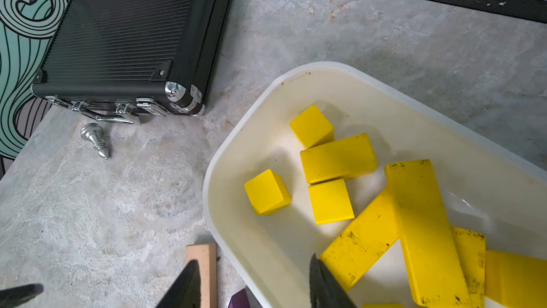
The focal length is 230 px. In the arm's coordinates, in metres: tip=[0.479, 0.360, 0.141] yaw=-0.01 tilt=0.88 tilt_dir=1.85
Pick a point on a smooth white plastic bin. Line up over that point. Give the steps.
Smooth white plastic bin: at (503, 198)
Going straight down, the gripper lands at: (296, 253)
Error right in the picture ≈ 0.144 m
Error up in the picture ≈ 0.036 m
Picture right, in the arm's axes = (cos(yaw), sin(yaw)) = (cos(-0.01), sin(-0.01)) = (1.000, -0.010)
Picture up, in the arm's axes = (-sin(yaw), cos(yaw)) = (0.010, 1.000)
Move = error right × picture right + error up × picture up = 0.144 × (1.000, -0.010) + 0.036 × (0.010, 1.000) = (0.144, 0.035) m
Target = tip + move = (0.479, 0.360) + (0.144, 0.035) = (0.623, 0.395) m
Length of the move = √(0.144² + 0.035²) = 0.148 m
Lined up before the move (within 0.02 m)? 0.148 ≥ 0.02, so no
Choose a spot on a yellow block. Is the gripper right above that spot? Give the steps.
Yellow block: at (345, 159)
Going straight down, the gripper lands at: (296, 253)
Error right in the picture ≈ 0.050 m
Error up in the picture ≈ 0.071 m
Picture right, in the arm's axes = (cos(yaw), sin(yaw)) = (cos(-0.01), sin(-0.01)) = (1.000, -0.010)
Picture up, in the arm's axes = (-sin(yaw), cos(yaw)) = (0.010, 1.000)
Move = error right × picture right + error up × picture up = 0.050 × (1.000, -0.010) + 0.071 × (0.010, 1.000) = (0.051, 0.070) m
Target = tip + move = (0.479, 0.360) + (0.051, 0.070) = (0.530, 0.430) m
Length of the move = √(0.051² + 0.070²) = 0.087 m
Lined up (within 0.02 m)? 0.087 ≥ 0.02, so no
